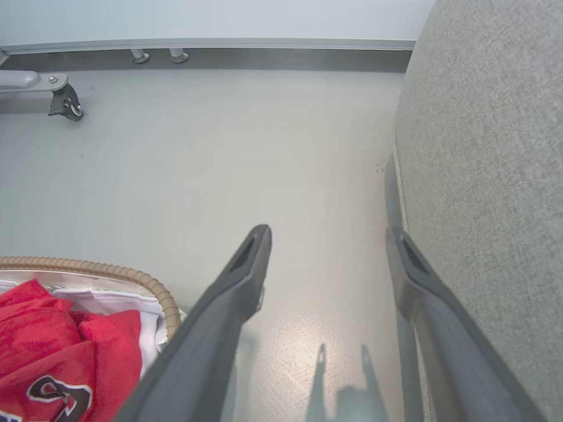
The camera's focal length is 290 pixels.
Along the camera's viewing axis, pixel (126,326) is 29.1 centimetres out.
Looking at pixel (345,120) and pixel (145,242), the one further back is pixel (345,120).
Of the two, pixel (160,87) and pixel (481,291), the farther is pixel (160,87).
